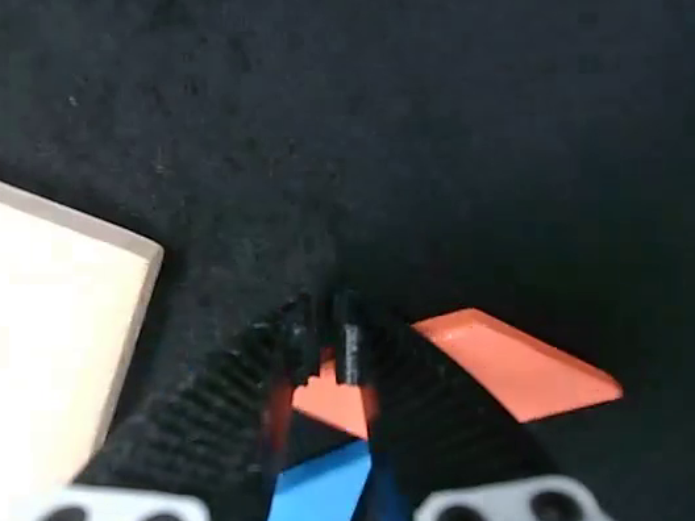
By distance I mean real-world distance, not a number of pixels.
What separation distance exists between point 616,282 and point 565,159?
0.03 meters

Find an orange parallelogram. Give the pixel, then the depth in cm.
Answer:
[525,367], 12.6 cm

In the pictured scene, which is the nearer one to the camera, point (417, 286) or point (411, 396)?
point (411, 396)

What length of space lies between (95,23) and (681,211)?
118 millimetres

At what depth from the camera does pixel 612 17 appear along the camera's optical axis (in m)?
0.11

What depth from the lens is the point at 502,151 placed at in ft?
0.38

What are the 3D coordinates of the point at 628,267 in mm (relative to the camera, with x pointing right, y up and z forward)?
(58, -1, 123)

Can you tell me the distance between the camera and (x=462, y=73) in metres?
0.11

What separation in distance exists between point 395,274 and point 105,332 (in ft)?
0.21

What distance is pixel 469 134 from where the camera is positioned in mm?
114

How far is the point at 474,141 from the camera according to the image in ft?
0.38

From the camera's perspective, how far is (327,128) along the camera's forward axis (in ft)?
0.38

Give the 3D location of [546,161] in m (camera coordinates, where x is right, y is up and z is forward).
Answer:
(0.039, 0.019, 0.116)

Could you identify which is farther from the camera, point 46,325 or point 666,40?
point 46,325

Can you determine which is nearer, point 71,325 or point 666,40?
point 666,40

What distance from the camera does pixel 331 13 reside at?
0.11 m

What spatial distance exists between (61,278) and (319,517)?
0.08 m

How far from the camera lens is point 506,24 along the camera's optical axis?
0.11m
